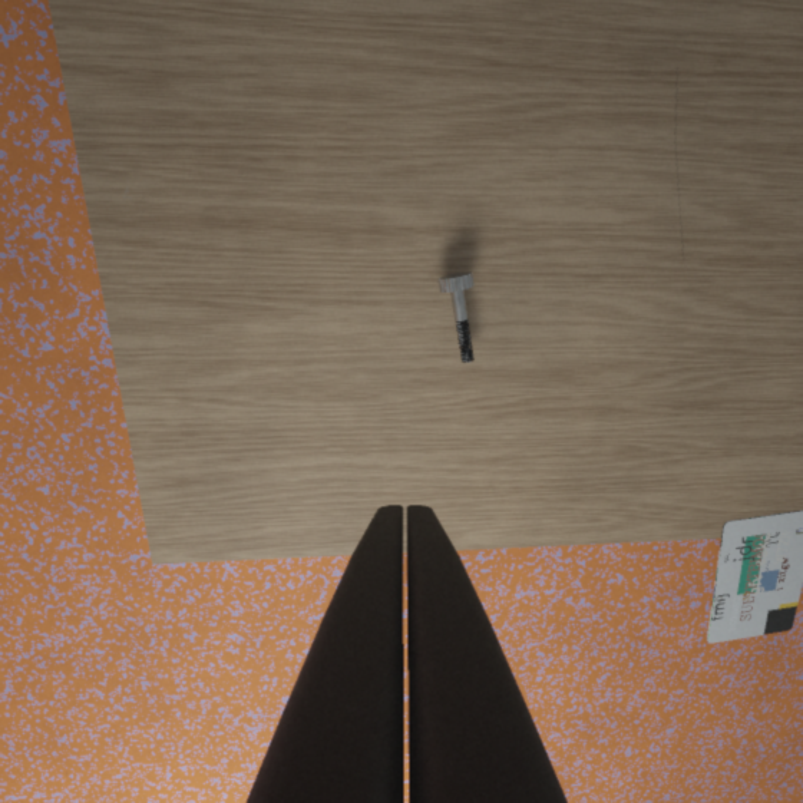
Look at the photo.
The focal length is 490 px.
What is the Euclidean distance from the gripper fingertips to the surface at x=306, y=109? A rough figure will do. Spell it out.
sixteen centimetres
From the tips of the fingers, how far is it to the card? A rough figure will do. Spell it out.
twenty-seven centimetres
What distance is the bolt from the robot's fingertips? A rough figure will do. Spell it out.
eleven centimetres
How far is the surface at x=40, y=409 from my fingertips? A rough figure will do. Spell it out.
nineteen centimetres
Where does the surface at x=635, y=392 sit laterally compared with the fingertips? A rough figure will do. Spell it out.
right eleven centimetres
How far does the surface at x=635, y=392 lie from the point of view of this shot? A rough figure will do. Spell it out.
twenty-four centimetres
